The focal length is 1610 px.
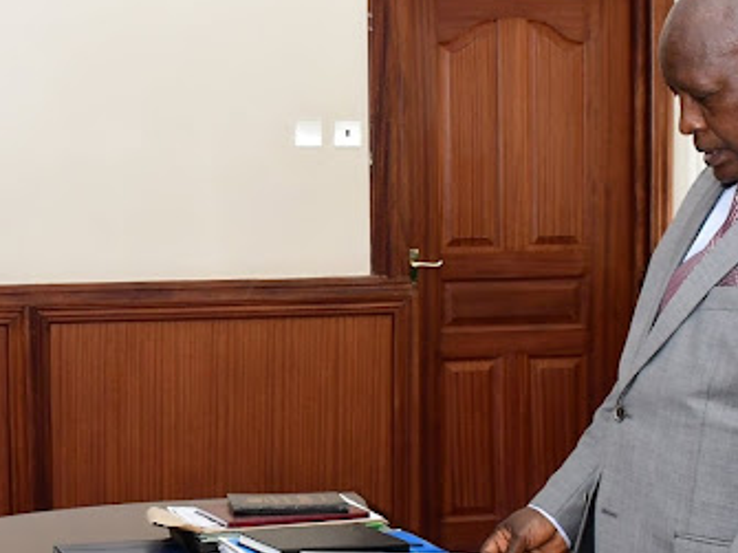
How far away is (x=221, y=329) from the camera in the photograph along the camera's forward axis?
5.21 m

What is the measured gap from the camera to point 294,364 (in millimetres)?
5304

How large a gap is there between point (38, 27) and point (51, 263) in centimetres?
75

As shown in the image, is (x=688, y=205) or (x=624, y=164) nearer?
(x=688, y=205)

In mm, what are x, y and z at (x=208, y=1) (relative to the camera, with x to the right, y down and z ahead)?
(-519, -889, 5190)

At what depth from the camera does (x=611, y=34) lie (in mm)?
5827

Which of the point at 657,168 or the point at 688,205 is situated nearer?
the point at 688,205

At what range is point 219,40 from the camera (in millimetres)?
5205

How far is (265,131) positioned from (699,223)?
3225 mm

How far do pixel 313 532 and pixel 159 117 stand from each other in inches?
116

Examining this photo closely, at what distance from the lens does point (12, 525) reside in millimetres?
2748

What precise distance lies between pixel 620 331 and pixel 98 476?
1.96 m

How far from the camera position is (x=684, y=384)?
6.42 feet

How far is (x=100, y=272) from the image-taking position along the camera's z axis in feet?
16.8

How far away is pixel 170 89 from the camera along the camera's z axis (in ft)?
16.9

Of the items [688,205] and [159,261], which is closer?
[688,205]

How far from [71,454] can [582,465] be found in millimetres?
3129

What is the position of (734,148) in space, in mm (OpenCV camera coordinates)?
(434, -152, 1988)

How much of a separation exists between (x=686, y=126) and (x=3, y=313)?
3300mm

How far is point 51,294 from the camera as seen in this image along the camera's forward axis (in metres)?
5.02

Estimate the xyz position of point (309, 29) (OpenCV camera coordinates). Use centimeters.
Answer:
(-20, -81, 531)
